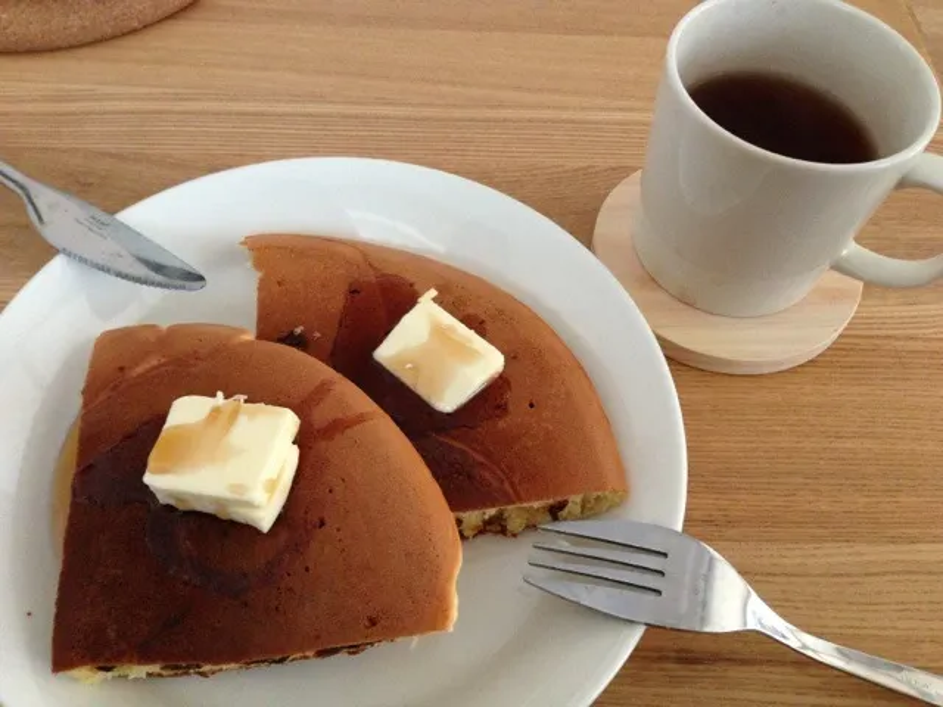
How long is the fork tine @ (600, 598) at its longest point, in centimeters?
I'd say 3.9 cm.

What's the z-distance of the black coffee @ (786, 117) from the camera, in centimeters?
The depth is 43.7 cm.

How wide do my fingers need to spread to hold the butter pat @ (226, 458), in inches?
About 1.7 in.

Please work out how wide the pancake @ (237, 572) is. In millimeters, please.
Close to 115 mm.

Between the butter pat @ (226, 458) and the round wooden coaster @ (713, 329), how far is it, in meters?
Approximately 0.185 m.

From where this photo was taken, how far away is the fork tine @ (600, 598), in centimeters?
About 37.2 cm.

